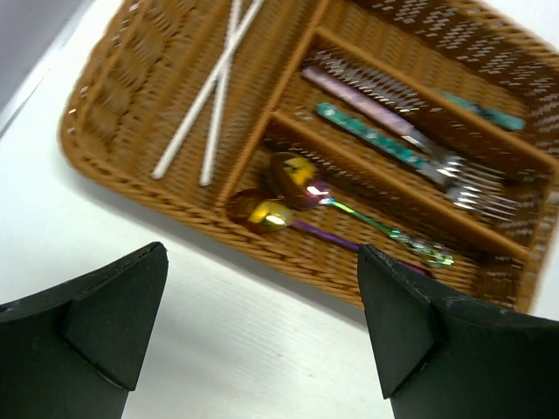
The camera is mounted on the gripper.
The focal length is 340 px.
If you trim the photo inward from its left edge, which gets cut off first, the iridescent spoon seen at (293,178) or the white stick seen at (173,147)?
the white stick
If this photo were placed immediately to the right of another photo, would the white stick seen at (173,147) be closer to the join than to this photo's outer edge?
yes
